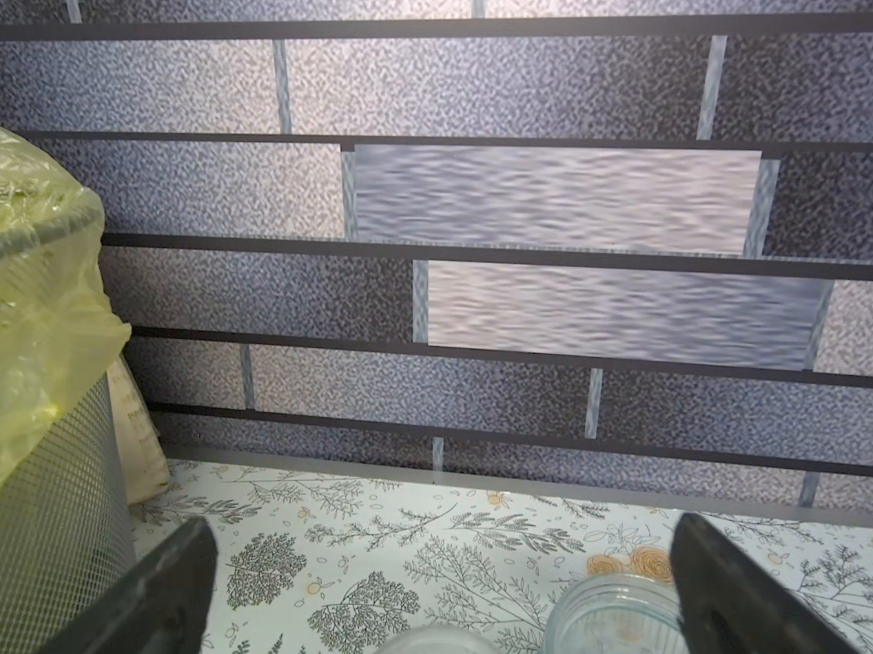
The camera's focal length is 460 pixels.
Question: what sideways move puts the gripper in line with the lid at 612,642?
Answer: 0.070 m to the right

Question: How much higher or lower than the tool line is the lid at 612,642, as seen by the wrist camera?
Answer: 0.120 m down

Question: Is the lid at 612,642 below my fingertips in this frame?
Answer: yes

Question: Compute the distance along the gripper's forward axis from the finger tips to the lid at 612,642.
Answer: 0.045 m

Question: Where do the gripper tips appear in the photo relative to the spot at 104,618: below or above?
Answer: above

